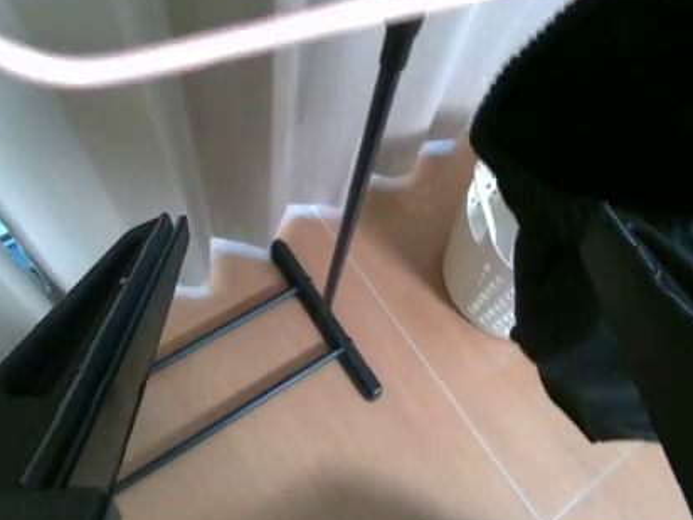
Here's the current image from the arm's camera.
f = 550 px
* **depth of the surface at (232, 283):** 122.4 centimetres.
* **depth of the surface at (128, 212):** 91.5 centimetres.
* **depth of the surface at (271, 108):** 82.9 centimetres.
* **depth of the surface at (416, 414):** 114.8 centimetres.
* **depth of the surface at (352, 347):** 116.1 centimetres.
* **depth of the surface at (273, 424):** 110.0 centimetres.
